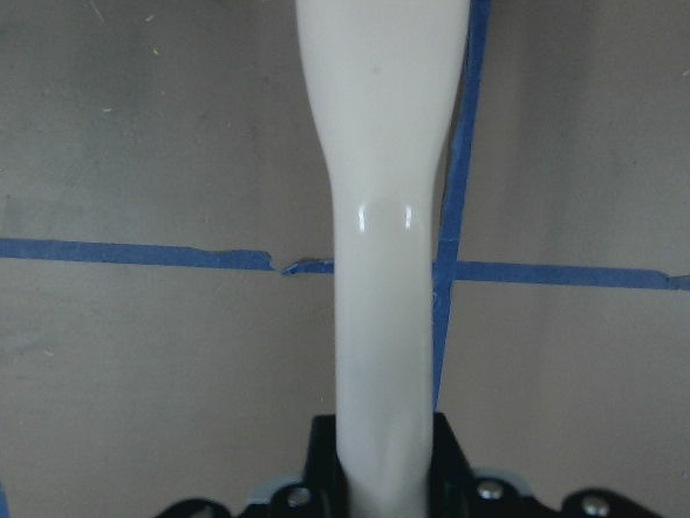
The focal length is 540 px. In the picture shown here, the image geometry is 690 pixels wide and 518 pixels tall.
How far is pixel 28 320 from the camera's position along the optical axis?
0.879 feet

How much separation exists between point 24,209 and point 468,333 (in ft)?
0.72

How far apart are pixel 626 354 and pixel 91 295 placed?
0.27 meters

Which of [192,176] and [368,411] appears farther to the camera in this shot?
[192,176]

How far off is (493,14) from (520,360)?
16.3 centimetres

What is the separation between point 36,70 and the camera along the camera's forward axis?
0.23 metres

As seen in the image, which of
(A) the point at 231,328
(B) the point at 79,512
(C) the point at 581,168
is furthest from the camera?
(B) the point at 79,512

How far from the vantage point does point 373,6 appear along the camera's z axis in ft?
0.38

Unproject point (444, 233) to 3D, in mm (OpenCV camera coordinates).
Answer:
(46, -12, 253)

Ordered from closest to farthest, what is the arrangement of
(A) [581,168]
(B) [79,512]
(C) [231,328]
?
1. (A) [581,168]
2. (C) [231,328]
3. (B) [79,512]

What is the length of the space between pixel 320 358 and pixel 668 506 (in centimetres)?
21.9

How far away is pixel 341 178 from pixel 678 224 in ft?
0.65

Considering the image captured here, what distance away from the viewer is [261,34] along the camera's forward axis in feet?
0.73

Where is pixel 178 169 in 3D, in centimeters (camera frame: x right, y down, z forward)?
(-7.5, -4.0, 24.2)

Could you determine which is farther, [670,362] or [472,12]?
[670,362]

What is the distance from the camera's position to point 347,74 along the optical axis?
12.0cm

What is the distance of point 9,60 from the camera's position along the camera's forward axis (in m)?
0.23

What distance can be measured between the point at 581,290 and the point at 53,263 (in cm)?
25.4

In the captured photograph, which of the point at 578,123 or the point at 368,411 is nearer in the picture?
the point at 368,411

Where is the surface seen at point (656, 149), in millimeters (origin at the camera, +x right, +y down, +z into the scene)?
(137, -48, 240)

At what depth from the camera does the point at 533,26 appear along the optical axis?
22.2 cm

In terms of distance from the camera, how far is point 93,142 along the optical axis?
0.780ft

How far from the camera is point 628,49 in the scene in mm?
226
